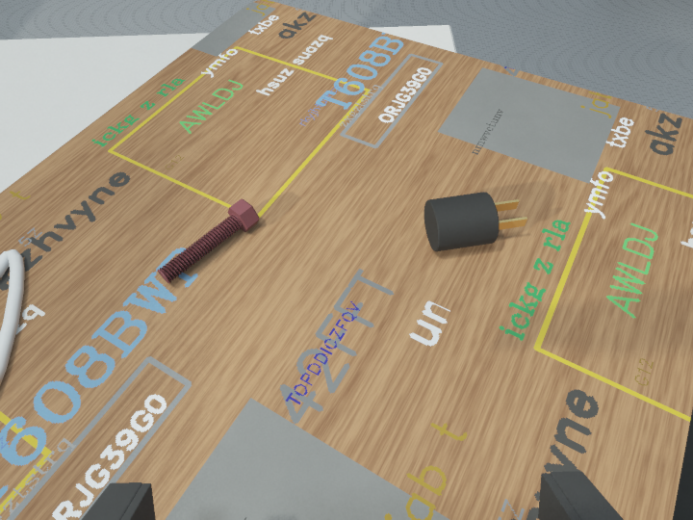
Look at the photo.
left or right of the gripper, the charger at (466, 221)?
Right
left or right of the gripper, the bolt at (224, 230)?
Left
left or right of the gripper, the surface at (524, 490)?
Right
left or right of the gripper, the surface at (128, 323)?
Left
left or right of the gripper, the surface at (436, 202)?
Right
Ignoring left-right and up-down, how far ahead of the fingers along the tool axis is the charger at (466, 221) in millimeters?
About 134 millimetres
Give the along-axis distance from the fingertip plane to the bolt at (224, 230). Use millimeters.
About 155 millimetres
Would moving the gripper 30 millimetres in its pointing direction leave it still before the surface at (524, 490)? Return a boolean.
True
